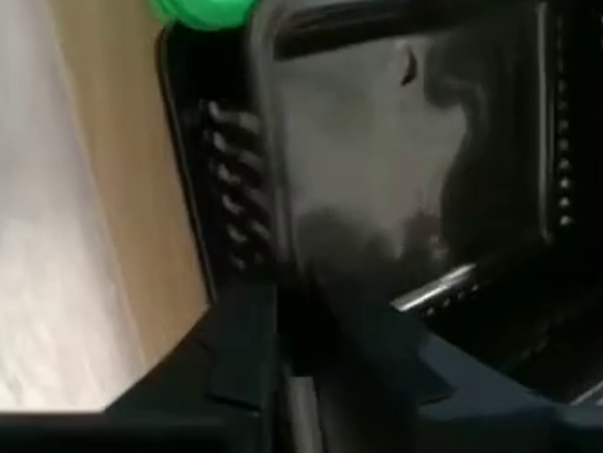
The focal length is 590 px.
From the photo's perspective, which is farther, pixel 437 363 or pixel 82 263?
pixel 82 263

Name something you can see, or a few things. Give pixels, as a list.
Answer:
- black basket [486,142]

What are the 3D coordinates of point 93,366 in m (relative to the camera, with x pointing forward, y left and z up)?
(0.220, 0.079, -0.053)

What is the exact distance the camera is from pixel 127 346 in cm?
22.5

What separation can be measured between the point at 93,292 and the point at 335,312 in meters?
0.150

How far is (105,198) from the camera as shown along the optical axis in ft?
0.687

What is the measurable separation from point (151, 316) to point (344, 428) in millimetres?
152

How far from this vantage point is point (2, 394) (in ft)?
0.678

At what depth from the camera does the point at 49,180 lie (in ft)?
0.653

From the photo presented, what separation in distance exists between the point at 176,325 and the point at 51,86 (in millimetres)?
101

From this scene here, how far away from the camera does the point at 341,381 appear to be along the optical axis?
8.8 cm

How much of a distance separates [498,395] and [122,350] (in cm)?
18.4

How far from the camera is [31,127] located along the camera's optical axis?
0.632 feet

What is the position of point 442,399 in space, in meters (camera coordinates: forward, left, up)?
(0.064, -0.015, -0.018)

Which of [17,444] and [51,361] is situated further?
[51,361]

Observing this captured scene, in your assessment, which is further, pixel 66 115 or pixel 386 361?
pixel 66 115

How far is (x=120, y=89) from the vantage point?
20.4 centimetres

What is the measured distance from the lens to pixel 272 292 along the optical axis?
92 millimetres
